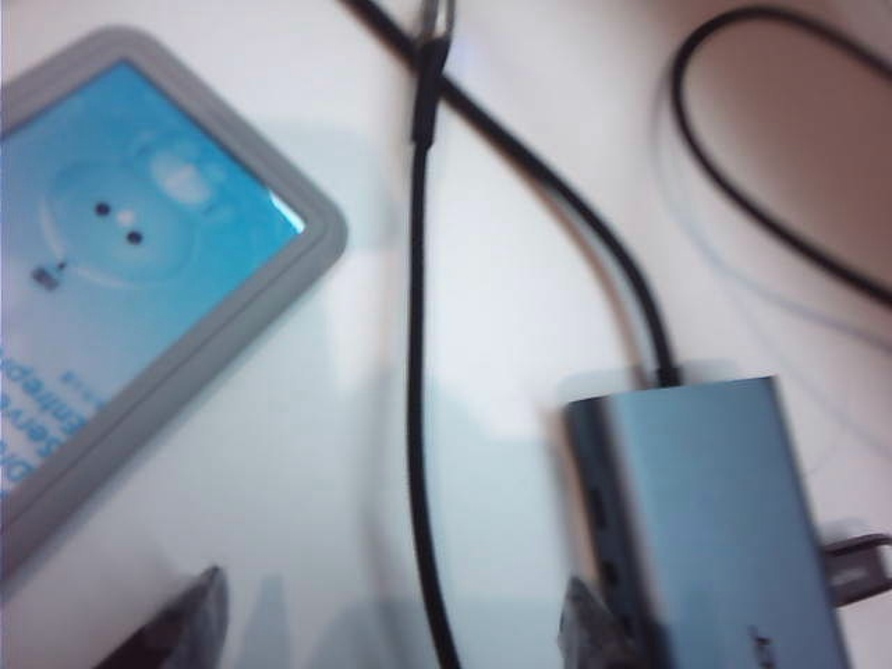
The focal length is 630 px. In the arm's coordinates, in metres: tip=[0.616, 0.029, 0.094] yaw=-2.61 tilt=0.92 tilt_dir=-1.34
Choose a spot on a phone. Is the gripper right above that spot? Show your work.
Phone: at (162, 233)
Where the gripper would land: (348, 568)
Gap right in the image ≈ -0.043 m
Gap up in the image ≈ 0.063 m
Image right, in the arm's axes = (cos(yaw), sin(yaw)) = (cos(-2.61), sin(-2.61)) = (-0.862, -0.507)
Image up, in the arm's axes = (-sin(yaw), cos(yaw)) = (0.507, -0.862)
Move = gap right × image right + gap up × image up = -0.043 × (-0.862, -0.507) + 0.063 × (0.507, -0.862) = (0.069, -0.033) m
Target = tip + move = (0.616, 0.029) + (0.069, -0.033) = (0.685, -0.004) m
Length of the move = √(0.069² + (-0.033)²) = 0.076 m
Lined up (within 0.02 m)? 0.076 ≥ 0.02, so no
